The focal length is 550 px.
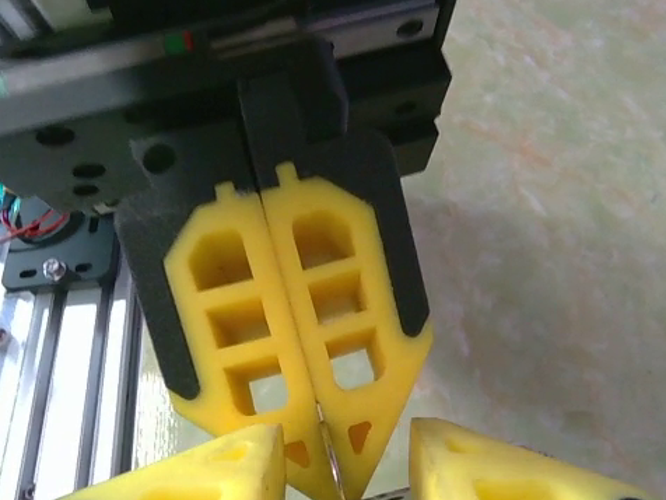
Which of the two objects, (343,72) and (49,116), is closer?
(49,116)

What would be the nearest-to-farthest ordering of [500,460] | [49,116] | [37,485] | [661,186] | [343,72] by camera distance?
[500,460] → [49,116] → [343,72] → [37,485] → [661,186]

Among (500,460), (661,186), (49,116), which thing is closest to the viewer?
(500,460)

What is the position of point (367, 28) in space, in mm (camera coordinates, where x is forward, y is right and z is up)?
(112, 7, 46)

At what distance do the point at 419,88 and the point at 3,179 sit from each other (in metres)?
0.091

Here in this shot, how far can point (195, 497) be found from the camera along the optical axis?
0.240 ft

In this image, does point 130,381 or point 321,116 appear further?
point 130,381

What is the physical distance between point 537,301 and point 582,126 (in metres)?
0.168

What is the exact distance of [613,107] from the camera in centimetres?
43.6

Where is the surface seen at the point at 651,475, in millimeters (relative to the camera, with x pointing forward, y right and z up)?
(284, 166, -118)

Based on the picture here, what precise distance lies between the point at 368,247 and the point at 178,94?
0.045 meters

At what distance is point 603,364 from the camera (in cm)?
31.7

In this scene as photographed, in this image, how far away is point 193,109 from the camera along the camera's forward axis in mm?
103

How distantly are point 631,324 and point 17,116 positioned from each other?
0.342 m

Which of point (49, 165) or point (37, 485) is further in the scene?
point (37, 485)

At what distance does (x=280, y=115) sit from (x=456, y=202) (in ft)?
0.988

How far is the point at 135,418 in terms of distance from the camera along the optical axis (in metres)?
0.307

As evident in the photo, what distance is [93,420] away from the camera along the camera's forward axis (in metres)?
0.307

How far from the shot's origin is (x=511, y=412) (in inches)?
11.94

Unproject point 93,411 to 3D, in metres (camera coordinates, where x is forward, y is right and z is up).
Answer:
(0.310, -0.136, -0.091)

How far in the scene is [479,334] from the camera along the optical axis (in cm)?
33.0

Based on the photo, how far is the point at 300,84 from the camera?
101 millimetres

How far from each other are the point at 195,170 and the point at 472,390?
25.3cm
